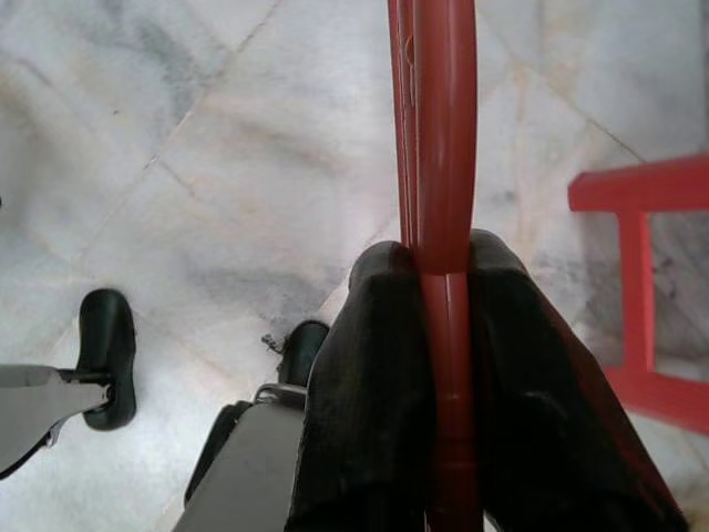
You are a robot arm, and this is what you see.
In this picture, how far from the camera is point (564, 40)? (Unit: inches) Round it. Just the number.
25
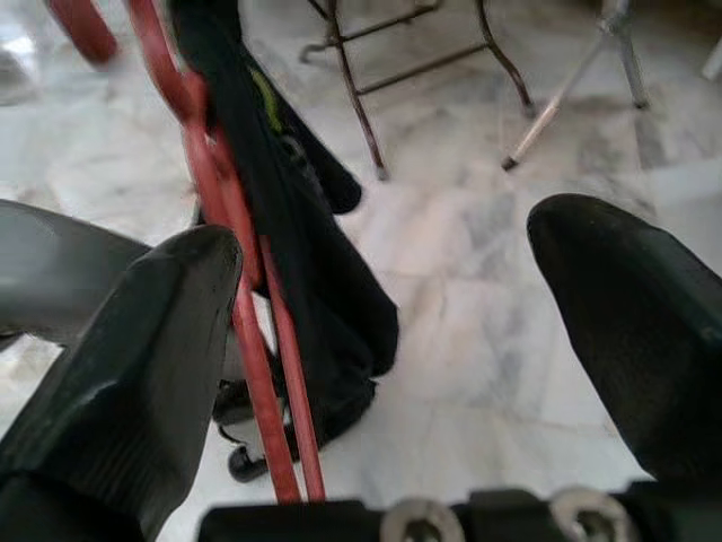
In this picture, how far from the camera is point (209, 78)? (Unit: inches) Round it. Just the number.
9
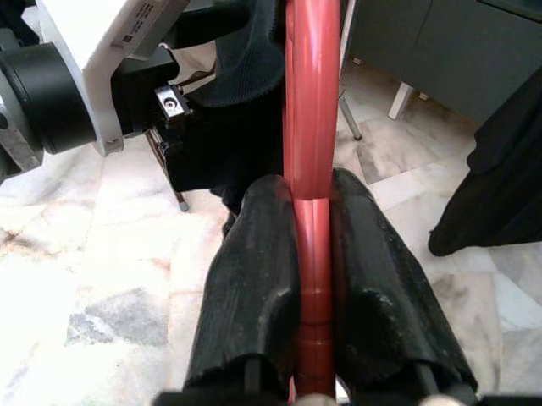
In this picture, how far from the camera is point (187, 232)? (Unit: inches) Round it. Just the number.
41
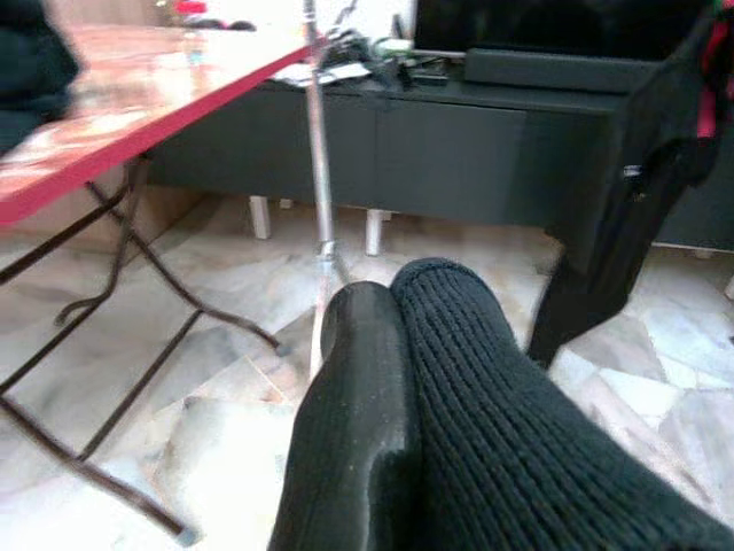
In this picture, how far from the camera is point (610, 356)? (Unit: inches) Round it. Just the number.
45
